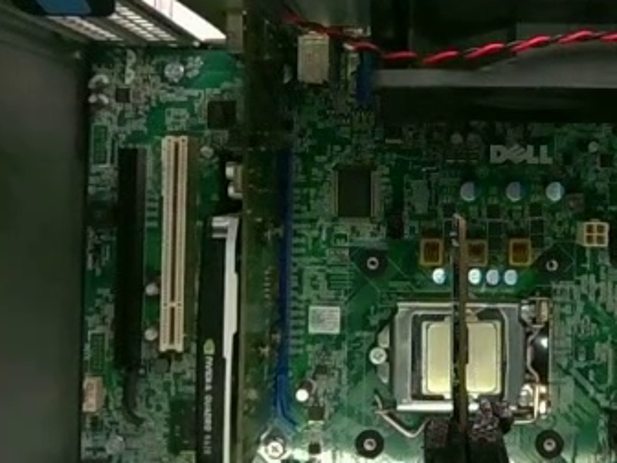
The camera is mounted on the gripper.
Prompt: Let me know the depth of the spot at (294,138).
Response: 307 millimetres.

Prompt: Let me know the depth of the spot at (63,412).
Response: 311 millimetres.

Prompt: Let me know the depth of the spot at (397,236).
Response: 302 millimetres.

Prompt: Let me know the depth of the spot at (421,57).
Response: 158 millimetres.

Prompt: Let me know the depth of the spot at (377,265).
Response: 305 millimetres.

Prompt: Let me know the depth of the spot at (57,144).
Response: 294 millimetres.

